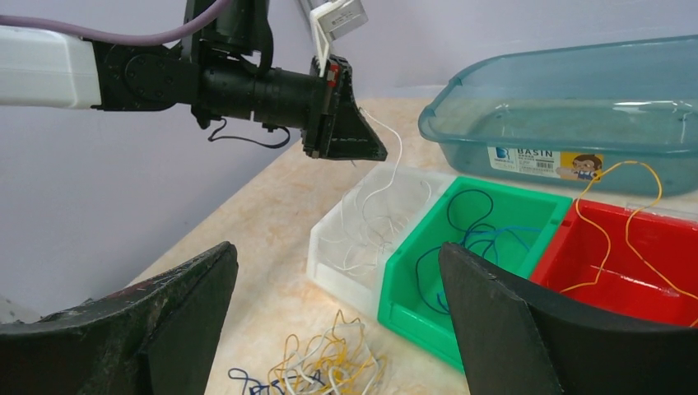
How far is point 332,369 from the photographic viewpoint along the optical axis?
369mm

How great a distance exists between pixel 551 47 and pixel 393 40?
1.044 feet

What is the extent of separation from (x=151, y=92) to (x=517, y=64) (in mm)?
546

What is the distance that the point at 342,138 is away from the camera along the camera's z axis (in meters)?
0.382

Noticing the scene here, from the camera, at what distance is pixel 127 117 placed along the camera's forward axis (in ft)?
2.072

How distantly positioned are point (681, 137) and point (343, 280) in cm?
45.5

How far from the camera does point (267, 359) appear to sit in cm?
41.1

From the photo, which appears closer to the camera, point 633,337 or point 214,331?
point 633,337

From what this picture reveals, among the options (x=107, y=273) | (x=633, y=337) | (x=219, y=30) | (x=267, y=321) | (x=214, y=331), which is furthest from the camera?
(x=107, y=273)

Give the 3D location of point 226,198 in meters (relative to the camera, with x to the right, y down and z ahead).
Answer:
(-0.273, -0.003, 0.791)

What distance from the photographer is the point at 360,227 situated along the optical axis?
0.473m

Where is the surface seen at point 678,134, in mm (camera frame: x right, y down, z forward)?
(415, -82, 443)

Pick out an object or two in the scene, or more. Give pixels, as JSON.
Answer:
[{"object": "yellow-orange cable", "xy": [608, 239]}]

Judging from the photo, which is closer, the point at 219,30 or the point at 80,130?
the point at 219,30

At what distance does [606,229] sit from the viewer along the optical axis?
0.307m

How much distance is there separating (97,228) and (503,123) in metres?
0.733

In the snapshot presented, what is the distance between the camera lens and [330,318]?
1.383ft

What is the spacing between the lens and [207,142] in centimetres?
74.1
